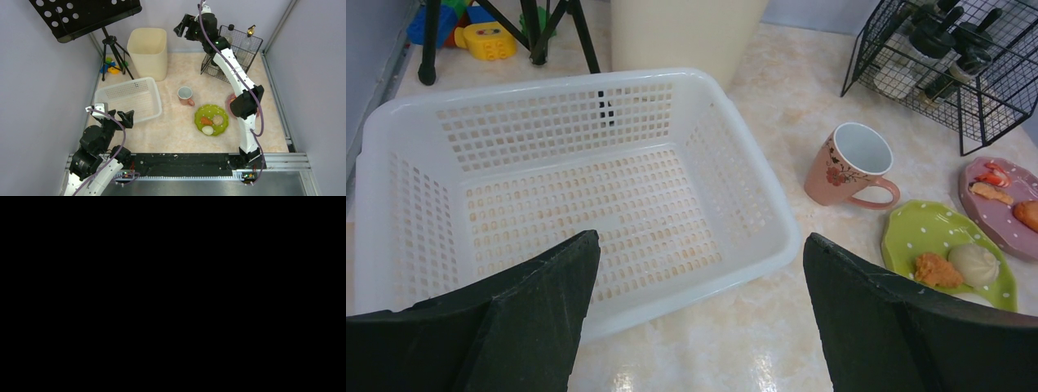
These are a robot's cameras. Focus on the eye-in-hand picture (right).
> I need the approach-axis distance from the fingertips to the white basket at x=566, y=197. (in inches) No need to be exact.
7 inches along the approach axis.
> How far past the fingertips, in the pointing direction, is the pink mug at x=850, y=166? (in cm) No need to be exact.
21 centimetres along the approach axis.
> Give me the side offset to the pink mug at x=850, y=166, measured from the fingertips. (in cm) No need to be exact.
Roughly 18 centimetres to the right for the pink mug at x=850, y=166.
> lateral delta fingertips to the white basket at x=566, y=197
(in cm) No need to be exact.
For the white basket at x=566, y=197: 16 centimetres to the left.
